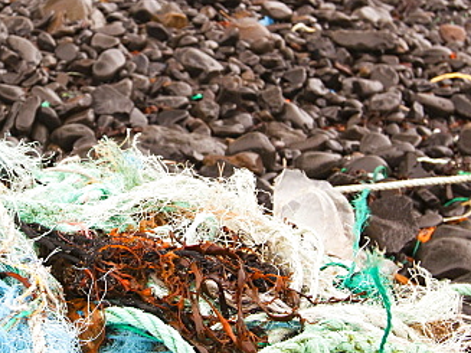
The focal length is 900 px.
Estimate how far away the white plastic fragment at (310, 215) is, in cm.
109.1
